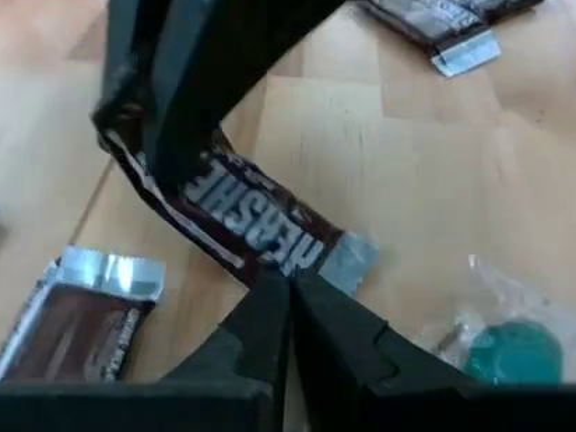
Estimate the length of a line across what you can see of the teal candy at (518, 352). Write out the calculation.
Real span: about 2.1 cm
Edge pixels: (467, 354), (560, 351)
Span in pixels = sqrt((560 - 467)^2 + (354 - 351)^2) = 93 px
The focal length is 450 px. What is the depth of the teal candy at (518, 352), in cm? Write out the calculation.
Distance from the camera = focal length * real span / span in pixels = 450 * 2.1 / 93 = 10.2 cm
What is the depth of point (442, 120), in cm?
16.1
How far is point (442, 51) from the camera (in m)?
0.183
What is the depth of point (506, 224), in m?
0.130
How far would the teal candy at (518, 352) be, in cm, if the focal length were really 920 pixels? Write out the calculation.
Distance from the camera = focal length * real span / span in pixels = 920 * 2.1 / 93 = 20.8 cm
